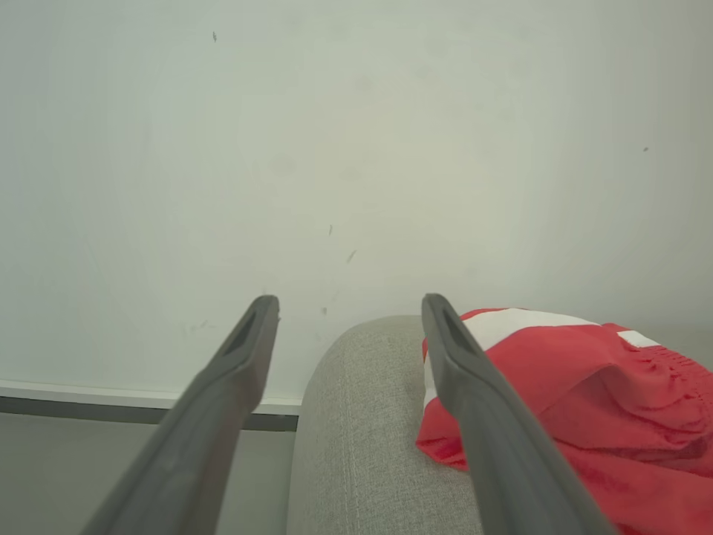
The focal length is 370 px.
What distance is there between the point at 138,386 and the point at 604,423 (centimetres)?
Answer: Somewhere around 64.2cm.
Please tell me the depth of the point at 662,224 as seen from the camera. I need it in centimetres.
Answer: 50.3cm.
Depth of the point at 604,423 from the viewer (centimetres)?
Answer: 16.7cm.
Compare the depth of the point at 44,91 and the point at 138,386. Which is farther?
Answer: Farther: the point at 138,386
Of the two, the point at 570,62 and the point at 585,236, which is closest to the camera?
Answer: The nearer one is the point at 570,62.
